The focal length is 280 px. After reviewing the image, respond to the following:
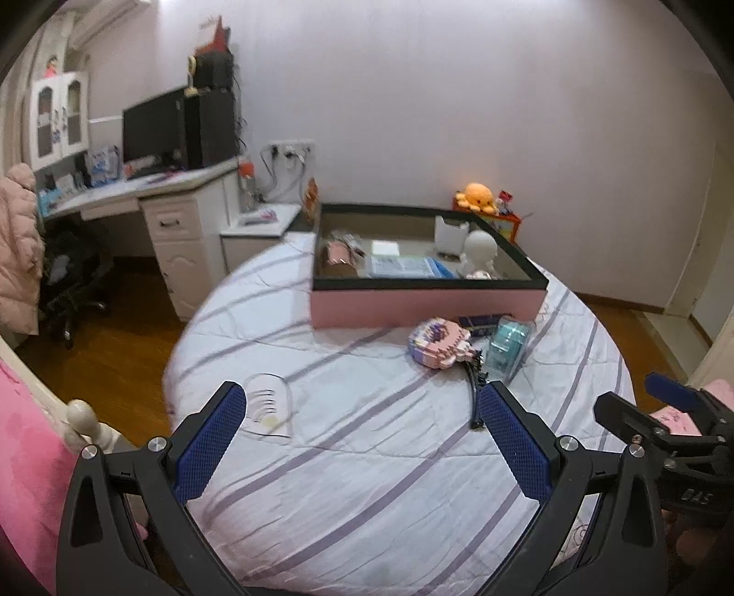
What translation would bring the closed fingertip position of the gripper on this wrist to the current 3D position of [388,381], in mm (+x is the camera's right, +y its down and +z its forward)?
(25, 34, 106)

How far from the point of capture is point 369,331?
0.289 meters

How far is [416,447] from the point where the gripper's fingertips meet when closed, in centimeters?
10.1

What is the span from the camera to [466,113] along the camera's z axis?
110.4cm

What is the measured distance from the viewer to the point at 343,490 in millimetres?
157

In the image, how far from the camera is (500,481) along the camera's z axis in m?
0.159

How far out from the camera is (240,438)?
0.591ft

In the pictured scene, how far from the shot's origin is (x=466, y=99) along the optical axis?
1059 millimetres

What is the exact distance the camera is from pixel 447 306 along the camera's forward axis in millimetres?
290

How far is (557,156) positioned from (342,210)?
149.5 centimetres

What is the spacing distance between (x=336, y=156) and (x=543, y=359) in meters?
1.341

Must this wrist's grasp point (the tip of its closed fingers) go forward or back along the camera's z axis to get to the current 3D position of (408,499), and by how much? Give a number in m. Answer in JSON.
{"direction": "forward", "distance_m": 0.022}

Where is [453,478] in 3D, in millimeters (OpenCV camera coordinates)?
(66, 125, 164)

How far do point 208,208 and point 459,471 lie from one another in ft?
3.999

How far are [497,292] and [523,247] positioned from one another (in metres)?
1.521

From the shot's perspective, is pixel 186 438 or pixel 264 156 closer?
pixel 186 438

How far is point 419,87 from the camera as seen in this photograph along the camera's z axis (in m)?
1.051

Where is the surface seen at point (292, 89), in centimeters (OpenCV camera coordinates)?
(-33.2, -104.8, 107.3)

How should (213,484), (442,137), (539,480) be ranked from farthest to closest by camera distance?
(442,137) → (213,484) → (539,480)

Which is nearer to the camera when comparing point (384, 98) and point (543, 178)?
point (384, 98)

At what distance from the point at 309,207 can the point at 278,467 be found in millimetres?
1266

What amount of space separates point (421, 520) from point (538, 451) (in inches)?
4.99

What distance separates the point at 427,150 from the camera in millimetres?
1244

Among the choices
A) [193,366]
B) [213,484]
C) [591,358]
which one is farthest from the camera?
[591,358]

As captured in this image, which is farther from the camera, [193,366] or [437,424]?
[193,366]

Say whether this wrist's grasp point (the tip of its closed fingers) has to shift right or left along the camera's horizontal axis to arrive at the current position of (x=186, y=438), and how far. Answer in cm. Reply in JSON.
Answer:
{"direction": "left", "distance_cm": 5.2}

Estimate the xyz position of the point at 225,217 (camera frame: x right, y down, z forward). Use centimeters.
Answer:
(-63.0, -39.2, 117.1)
